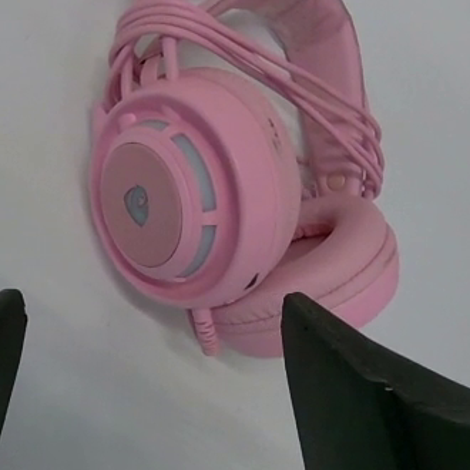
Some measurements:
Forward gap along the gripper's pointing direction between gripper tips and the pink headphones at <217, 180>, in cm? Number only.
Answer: 7.3
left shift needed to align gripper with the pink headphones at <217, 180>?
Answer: No.
